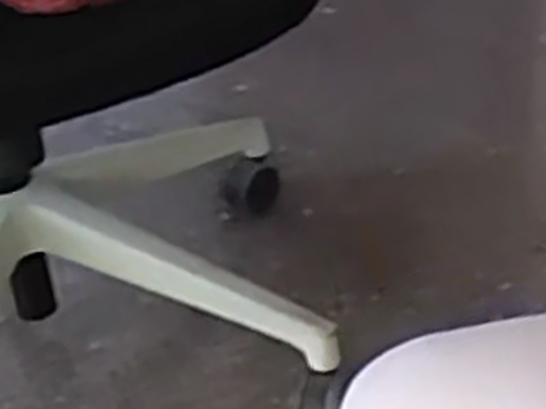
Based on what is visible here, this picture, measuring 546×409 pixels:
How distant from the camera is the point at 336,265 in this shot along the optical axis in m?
1.27

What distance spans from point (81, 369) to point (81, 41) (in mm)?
486

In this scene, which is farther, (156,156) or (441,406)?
(156,156)

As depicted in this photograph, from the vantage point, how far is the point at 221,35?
30.77 inches

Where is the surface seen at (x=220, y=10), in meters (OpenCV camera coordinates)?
(-0.037, -0.137, 0.764)

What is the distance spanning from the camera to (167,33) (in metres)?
0.76

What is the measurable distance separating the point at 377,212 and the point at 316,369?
396 mm

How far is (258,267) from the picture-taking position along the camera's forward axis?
1.23 meters

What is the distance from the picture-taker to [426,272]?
50.12 inches

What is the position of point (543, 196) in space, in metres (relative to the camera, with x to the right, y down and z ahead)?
(0.340, -0.010, 1.358)

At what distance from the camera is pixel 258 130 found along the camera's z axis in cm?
129.9

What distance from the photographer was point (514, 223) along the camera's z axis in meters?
1.33

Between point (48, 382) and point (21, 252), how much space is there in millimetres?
151

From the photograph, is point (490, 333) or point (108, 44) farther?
point (108, 44)

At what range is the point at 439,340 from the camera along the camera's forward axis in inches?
15.50

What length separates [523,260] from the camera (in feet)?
4.20

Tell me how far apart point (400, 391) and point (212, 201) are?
97.3cm

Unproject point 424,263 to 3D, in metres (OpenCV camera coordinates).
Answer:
(0.182, 0.071, 1.289)

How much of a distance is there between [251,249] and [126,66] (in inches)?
20.41

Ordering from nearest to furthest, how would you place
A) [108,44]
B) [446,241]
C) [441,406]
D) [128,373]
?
1. [441,406]
2. [108,44]
3. [128,373]
4. [446,241]

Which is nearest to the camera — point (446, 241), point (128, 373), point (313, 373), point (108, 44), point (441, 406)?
point (441, 406)

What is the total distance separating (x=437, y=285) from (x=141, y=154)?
366 mm
